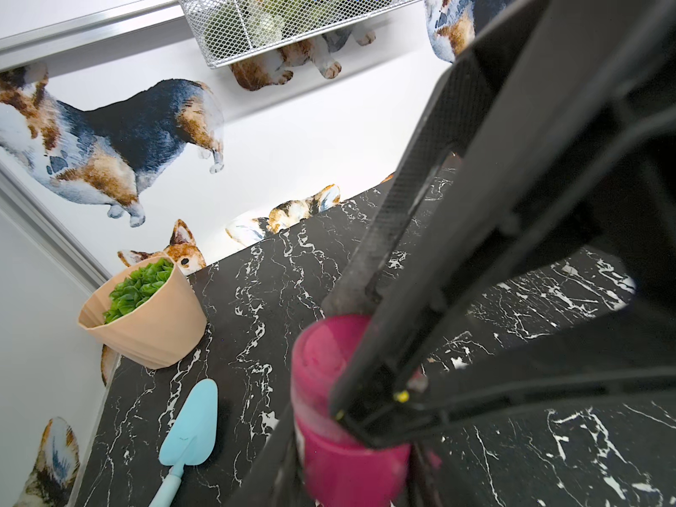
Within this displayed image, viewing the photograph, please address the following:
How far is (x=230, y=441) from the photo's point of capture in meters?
0.349

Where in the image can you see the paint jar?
[343, 470]

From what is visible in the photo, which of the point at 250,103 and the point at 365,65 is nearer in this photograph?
the point at 250,103

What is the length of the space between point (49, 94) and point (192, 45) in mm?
228

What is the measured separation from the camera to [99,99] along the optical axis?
0.494 metres

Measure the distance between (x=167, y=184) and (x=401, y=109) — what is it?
0.553 m

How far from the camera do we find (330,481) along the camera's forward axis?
0.067 m

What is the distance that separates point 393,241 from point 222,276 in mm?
583

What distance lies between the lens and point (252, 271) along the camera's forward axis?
1.930 ft

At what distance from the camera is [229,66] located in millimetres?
544

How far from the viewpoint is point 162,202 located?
599 mm

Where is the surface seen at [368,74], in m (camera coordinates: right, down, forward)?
(0.071, -0.386, 0.640)

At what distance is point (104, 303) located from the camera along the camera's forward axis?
0.444 meters

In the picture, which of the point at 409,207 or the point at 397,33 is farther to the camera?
the point at 397,33

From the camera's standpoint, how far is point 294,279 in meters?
0.532

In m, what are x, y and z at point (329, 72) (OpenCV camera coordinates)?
(-0.016, -0.371, 0.614)

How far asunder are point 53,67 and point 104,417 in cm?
50.0
